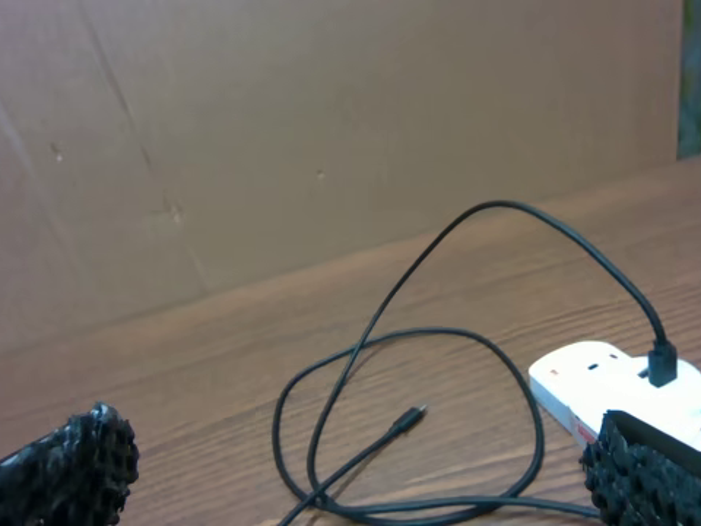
> How far to the side of the end effector does the black plug at <662, 363> lie?
0.160 metres right
> With 0.06 metres more along my pointing direction, would I still be short of the black plug at <662, 363>? Reply YES or NO.
YES
